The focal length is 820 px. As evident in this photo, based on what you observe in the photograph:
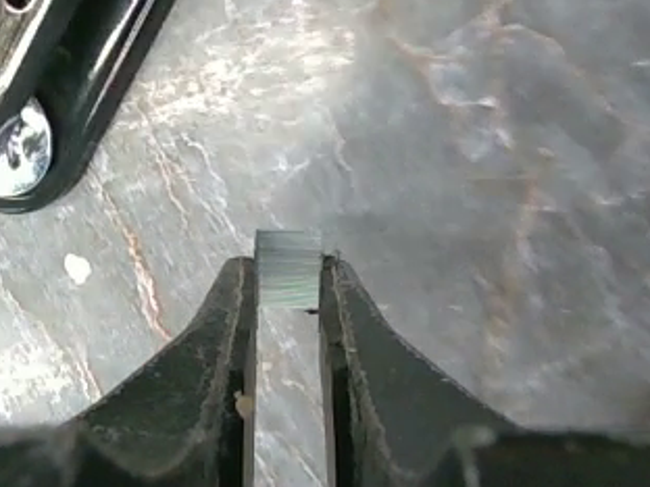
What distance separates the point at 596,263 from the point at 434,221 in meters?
0.033

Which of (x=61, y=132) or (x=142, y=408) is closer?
(x=142, y=408)

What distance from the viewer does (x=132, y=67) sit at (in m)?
0.163

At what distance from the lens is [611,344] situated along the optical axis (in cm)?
17.3

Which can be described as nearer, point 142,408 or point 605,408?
point 142,408

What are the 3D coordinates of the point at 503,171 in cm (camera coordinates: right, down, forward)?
(3.5, -1.4, 16.1)

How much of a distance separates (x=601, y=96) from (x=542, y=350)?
56 mm

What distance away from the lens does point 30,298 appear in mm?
198

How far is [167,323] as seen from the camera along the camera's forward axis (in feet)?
0.632

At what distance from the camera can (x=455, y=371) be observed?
18.3 centimetres

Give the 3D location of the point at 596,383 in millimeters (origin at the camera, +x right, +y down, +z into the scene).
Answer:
(58, 30, 178)

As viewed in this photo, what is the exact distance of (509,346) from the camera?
178mm

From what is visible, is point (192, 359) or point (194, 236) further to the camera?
point (194, 236)

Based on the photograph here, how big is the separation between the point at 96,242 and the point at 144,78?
0.042 meters

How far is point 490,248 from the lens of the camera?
16.9 centimetres

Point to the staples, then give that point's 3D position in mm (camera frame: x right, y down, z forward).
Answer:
(288, 265), at (-7, 4, 147)

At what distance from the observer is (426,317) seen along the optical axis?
0.586 feet

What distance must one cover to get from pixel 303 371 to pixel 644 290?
0.076 metres
